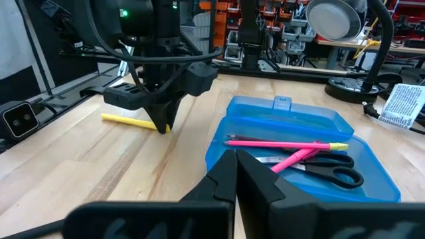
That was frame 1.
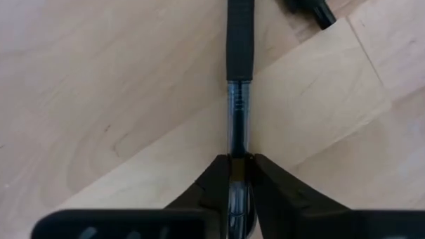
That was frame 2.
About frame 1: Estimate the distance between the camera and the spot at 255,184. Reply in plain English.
The spot at 255,184 has a depth from the camera of 6.9 cm.
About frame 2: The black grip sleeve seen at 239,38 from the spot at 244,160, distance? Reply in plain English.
The direct distance between the black grip sleeve seen at 239,38 and the spot at 244,160 works out to 5.4 cm.
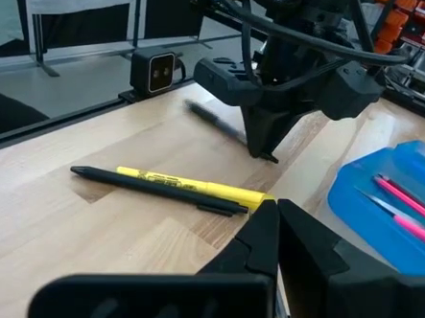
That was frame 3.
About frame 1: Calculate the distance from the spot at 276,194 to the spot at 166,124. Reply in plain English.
The spot at 166,124 lies at a distance from the spot at 276,194 of about 31.4 cm.
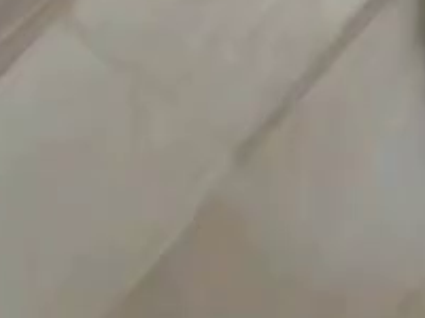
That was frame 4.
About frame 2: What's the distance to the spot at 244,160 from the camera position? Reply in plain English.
The distance from the camera to the spot at 244,160 is 10.4 cm.
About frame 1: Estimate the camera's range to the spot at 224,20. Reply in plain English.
The spot at 224,20 sits 213.3 cm from the camera.
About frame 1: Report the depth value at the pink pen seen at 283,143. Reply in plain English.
The camera sees the pink pen seen at 283,143 at a depth of 31.8 cm.
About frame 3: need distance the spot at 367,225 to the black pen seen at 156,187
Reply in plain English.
In the real scene, the spot at 367,225 and the black pen seen at 156,187 are separated by 18.1 cm, point to point.
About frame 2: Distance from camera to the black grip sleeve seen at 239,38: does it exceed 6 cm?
yes
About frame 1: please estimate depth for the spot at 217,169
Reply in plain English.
The image puts the spot at 217,169 at a depth of 7.9 cm.
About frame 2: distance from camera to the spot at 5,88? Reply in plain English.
The distance between the lens and the spot at 5,88 is 11.7 cm.
